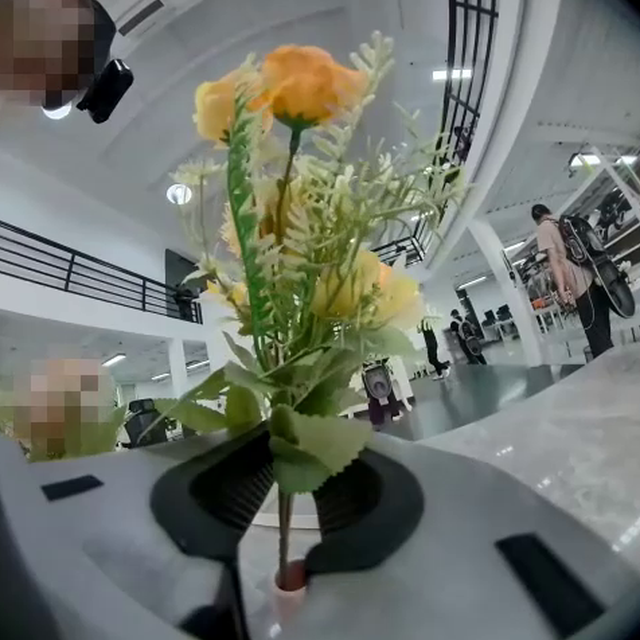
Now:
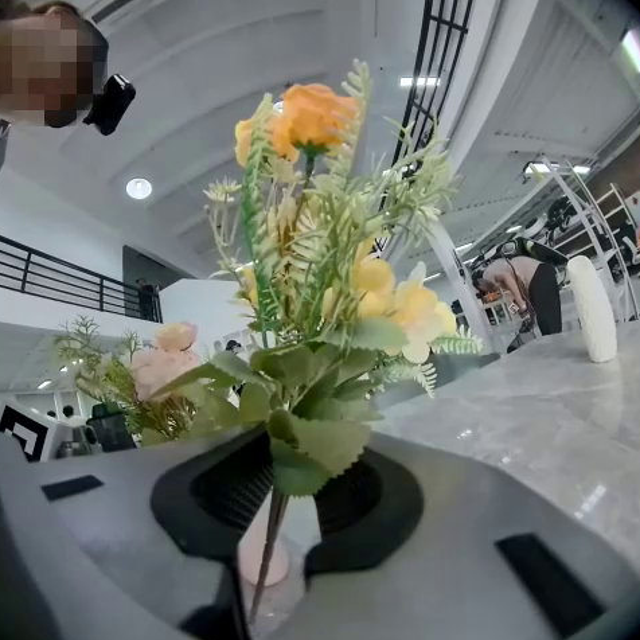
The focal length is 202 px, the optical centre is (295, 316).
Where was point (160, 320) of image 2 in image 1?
[200, 321]
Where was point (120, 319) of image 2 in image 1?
[161, 319]
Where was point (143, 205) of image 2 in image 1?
[183, 210]
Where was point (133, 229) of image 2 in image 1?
[174, 233]
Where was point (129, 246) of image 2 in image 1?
[171, 250]
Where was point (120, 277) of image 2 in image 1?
[162, 279]
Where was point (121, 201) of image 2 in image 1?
[162, 206]
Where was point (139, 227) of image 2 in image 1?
[180, 232]
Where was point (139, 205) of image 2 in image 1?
[179, 210]
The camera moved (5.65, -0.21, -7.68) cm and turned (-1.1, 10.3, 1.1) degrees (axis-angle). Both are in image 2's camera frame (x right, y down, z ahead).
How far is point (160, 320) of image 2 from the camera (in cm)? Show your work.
Match in image 1: (200, 321)
Lens distortion: too large to triangulate
Estimated depth ~ 384.6 cm
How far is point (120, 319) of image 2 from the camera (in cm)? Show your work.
Match in image 1: (161, 319)
Lens distortion: too large to triangulate
Estimated depth ~ 297.0 cm
